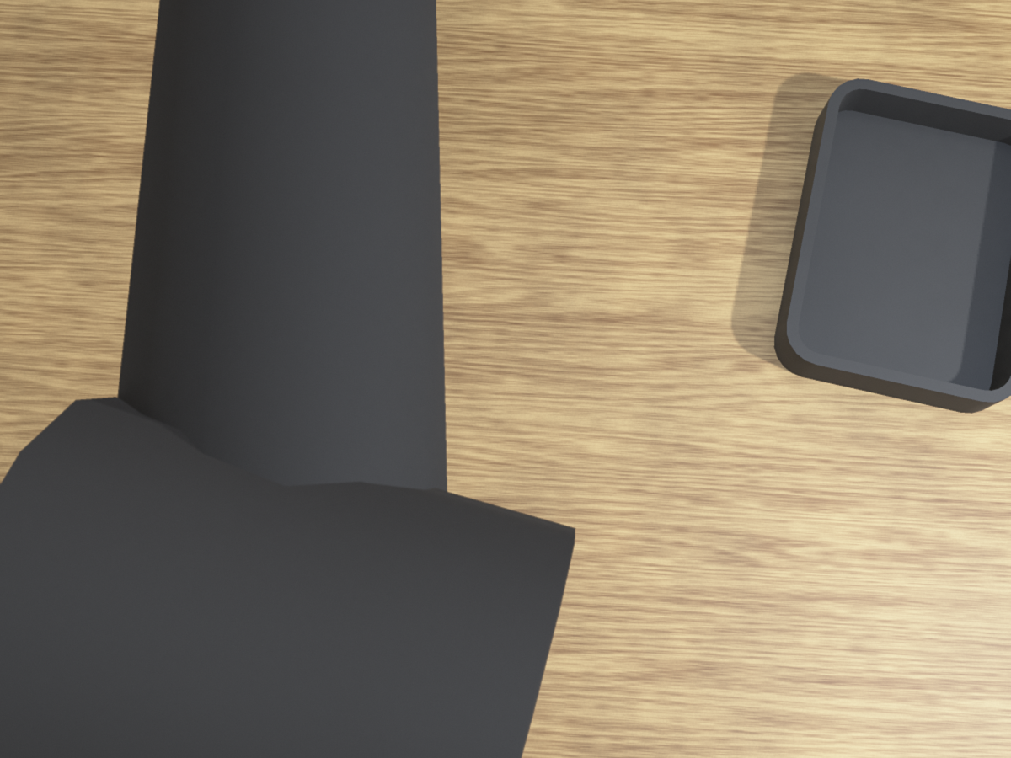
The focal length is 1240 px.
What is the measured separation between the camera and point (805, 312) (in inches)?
24.86

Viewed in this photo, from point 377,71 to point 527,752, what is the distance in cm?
43.3

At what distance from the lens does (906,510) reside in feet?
2.013

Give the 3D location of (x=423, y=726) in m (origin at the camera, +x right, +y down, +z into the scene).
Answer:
(-0.011, 0.045, 0.162)

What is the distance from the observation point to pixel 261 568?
171mm

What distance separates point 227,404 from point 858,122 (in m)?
0.535

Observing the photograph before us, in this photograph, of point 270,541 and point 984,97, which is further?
point 984,97

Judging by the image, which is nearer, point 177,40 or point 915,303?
point 177,40

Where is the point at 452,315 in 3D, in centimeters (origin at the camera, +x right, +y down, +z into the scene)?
(-2.7, -3.2, 63.4)

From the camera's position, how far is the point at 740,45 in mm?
666

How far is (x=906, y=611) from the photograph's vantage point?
1.979 feet

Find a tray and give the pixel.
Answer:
[903,249]

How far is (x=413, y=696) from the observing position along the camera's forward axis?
163mm

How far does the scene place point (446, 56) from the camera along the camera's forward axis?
66.4 centimetres

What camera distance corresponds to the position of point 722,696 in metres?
0.595

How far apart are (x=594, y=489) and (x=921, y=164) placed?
0.796 feet

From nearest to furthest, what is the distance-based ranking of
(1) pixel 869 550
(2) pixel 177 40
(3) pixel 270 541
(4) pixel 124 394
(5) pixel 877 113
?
(3) pixel 270 541 < (4) pixel 124 394 < (2) pixel 177 40 < (1) pixel 869 550 < (5) pixel 877 113

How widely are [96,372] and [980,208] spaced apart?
461 millimetres
